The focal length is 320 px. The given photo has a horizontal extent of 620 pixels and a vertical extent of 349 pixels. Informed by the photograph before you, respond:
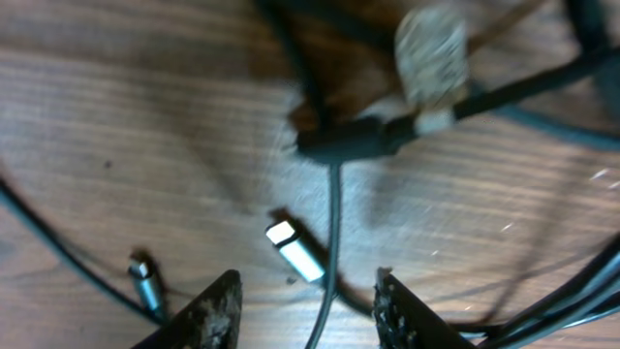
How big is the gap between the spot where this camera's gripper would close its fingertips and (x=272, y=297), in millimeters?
49

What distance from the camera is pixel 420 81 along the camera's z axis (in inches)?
2.58

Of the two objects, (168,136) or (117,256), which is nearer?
(168,136)

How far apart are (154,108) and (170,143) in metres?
0.011

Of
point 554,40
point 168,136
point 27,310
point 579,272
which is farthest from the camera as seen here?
point 27,310

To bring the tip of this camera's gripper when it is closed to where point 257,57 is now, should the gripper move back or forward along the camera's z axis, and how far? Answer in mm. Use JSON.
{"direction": "back", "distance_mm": 22}

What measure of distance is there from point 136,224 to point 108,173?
2.4 centimetres

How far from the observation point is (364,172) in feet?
0.299

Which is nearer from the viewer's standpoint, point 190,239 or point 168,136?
point 168,136

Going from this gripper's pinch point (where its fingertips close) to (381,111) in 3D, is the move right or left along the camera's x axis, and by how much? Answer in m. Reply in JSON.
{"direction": "right", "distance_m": 0.018}

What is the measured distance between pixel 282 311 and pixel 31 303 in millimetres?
134

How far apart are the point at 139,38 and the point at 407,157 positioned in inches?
2.88

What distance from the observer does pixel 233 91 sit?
79 millimetres

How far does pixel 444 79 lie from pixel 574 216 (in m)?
0.070

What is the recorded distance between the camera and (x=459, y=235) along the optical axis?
0.104m

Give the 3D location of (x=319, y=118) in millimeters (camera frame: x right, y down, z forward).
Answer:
(2, -14, 79)

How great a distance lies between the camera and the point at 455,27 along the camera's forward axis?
61 millimetres

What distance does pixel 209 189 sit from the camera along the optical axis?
101 mm

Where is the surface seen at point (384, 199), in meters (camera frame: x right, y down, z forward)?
(0.022, 0.007, 0.097)

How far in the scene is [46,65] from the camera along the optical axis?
0.259ft

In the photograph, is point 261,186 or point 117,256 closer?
point 261,186

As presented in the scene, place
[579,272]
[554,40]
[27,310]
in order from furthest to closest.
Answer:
1. [27,310]
2. [579,272]
3. [554,40]

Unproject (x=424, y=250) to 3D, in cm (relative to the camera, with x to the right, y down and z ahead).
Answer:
(4.0, 2.7, 11.1)

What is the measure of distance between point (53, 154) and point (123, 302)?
0.279ft

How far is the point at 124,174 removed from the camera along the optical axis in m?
0.100

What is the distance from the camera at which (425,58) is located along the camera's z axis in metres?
0.064

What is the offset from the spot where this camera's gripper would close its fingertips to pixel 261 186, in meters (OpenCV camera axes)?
(-0.015, -0.030, 0.003)
